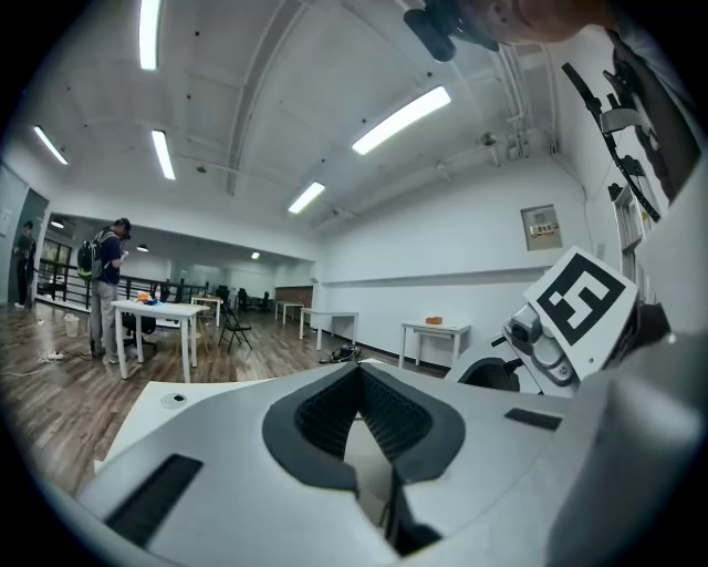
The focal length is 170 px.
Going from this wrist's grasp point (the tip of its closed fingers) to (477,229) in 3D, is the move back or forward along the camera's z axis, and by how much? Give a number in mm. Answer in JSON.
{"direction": "forward", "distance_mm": 1863}

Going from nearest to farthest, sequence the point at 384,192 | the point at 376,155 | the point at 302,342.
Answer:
1. the point at 376,155
2. the point at 384,192
3. the point at 302,342

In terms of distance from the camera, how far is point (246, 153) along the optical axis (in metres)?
2.233

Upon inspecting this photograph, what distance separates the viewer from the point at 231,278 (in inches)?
197.86

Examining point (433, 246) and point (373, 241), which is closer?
point (433, 246)

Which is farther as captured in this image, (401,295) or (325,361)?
(401,295)

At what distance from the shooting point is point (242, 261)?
515.4 centimetres

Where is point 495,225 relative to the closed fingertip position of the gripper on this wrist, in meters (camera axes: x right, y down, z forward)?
(1.819, -0.793, 1.682)

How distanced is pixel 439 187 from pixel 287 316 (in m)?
6.403

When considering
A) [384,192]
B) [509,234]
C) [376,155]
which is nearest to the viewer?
[509,234]

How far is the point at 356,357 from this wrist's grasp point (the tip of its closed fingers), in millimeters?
2961

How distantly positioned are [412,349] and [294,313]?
4.622 meters

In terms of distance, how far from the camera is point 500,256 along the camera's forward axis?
1.739 meters

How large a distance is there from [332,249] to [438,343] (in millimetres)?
3473

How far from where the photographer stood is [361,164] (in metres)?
2.544

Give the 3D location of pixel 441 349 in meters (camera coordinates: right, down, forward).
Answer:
(1.282, 1.035, 2.276)

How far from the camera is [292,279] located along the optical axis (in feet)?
19.358

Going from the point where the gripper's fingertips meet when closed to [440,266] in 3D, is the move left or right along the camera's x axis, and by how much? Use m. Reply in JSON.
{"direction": "right", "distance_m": 1.247}

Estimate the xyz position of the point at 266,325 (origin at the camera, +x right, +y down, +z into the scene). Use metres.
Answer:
(-2.785, 1.346, 4.671)

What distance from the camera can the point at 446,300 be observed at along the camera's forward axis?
2.330 metres

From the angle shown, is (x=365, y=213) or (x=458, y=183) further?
(x=365, y=213)

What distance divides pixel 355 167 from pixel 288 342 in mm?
3660

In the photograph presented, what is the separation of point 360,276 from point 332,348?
1622 millimetres

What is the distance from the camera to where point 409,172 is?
2.366 meters

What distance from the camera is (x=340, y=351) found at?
269.2cm

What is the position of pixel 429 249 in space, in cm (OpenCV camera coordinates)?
(115.0, -49.8, 251.0)

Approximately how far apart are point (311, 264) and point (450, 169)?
448.0cm
